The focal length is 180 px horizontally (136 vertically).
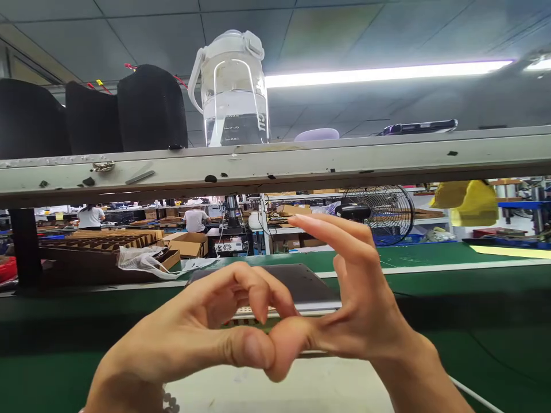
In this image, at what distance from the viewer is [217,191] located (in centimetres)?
55.2

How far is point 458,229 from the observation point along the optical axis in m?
3.440

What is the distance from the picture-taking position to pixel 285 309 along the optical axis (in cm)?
11.9

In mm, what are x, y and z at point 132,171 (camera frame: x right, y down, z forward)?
(-169, -55, 181)

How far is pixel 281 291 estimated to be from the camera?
128 mm

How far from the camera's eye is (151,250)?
2.341 feet

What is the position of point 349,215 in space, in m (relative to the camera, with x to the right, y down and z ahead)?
(0.508, 0.087, 1.442)

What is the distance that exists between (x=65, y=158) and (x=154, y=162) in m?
0.106

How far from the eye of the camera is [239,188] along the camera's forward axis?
0.562 meters

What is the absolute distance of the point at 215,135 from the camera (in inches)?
10.41

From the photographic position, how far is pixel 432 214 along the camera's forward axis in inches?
123.54

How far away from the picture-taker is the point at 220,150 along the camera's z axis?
206mm

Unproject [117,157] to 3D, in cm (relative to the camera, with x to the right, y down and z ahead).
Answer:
(-18.7, -7.8, 17.7)
